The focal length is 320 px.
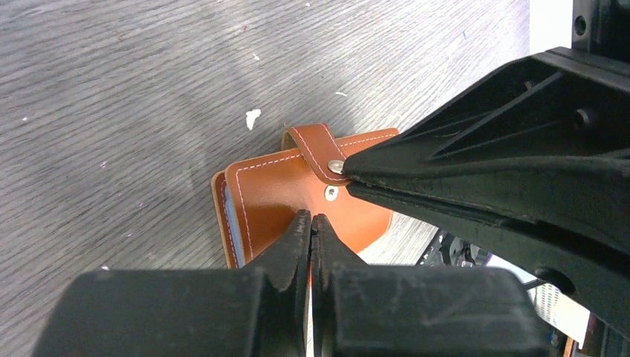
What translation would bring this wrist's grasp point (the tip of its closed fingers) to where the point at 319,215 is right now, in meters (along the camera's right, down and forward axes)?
(0.004, -0.003, -0.013)

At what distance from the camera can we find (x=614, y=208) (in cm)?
6.3

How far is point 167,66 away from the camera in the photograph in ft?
0.388

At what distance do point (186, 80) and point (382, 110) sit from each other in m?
0.138

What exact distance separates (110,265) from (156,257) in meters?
0.016

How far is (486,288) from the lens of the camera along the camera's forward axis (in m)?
0.033

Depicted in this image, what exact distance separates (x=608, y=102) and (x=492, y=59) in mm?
349

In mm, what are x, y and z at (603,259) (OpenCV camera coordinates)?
(65, 18, 71)

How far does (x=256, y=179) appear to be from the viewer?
130 mm

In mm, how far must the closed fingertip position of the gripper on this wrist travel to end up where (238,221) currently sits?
37

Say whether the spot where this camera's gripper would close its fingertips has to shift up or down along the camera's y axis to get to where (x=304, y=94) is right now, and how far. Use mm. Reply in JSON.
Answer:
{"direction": "up", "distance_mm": 63}

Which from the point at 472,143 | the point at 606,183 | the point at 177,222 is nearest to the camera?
the point at 606,183

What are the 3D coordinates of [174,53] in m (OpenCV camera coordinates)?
(-0.053, -0.047, 0.119)

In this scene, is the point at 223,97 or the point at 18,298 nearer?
the point at 18,298

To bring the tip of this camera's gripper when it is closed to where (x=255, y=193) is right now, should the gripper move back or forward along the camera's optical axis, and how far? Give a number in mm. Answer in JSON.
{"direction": "back", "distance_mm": 20}

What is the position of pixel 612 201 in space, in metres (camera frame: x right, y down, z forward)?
(0.059, 0.004, 0.062)

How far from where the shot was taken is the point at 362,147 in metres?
0.171

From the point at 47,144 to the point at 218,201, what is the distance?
0.193 feet

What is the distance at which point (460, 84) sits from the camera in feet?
1.029

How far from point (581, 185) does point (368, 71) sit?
0.520ft

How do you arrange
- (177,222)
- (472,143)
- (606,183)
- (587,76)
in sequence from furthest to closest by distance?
(177,222) → (472,143) → (587,76) → (606,183)

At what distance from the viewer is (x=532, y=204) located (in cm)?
7.8

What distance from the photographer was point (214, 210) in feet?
0.456

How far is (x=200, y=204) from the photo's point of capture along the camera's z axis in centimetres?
13.4

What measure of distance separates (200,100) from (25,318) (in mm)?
91

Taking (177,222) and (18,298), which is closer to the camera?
(18,298)

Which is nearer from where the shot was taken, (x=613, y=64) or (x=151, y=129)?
(x=613, y=64)
